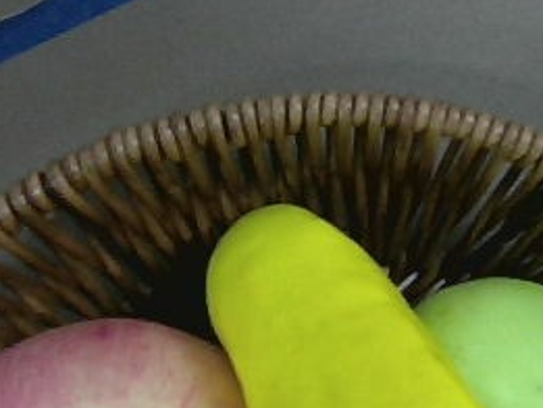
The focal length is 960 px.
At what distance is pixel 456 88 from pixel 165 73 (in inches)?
2.85

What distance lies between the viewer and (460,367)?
0.597ft

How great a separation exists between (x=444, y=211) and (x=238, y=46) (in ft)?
0.216

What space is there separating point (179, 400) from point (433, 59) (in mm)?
112

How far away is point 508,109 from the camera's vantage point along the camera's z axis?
0.790ft

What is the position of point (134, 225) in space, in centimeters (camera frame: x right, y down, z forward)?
(-2.9, 0.5, 21.3)

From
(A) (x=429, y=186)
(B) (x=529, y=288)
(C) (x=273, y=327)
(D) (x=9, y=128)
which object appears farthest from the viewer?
(D) (x=9, y=128)

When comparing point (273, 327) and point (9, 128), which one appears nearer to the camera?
point (273, 327)

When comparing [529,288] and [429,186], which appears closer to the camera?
[529,288]

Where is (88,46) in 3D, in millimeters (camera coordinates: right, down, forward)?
(-43, -38, 239)

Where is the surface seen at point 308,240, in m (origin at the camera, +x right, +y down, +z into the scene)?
(0.007, 0.007, 0.180)

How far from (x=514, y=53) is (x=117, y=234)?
0.351ft

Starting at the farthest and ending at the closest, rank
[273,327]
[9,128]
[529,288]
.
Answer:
1. [9,128]
2. [529,288]
3. [273,327]

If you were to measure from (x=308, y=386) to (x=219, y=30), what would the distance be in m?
0.108

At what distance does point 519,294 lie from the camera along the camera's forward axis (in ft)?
0.615

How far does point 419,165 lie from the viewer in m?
0.209

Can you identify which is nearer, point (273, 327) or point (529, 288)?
point (273, 327)

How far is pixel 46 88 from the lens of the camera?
24.0 centimetres

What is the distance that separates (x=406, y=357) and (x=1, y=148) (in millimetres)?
126

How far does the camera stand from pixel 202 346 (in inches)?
7.27

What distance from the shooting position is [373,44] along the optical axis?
238mm

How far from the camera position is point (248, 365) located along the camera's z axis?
0.171m

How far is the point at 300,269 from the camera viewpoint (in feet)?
0.573
